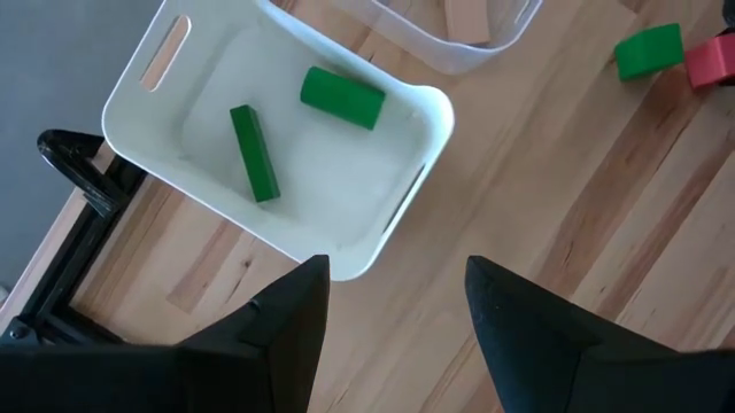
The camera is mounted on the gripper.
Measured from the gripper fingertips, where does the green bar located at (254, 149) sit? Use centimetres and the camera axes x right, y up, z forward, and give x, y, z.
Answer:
(-9.9, 6.6, 17.7)
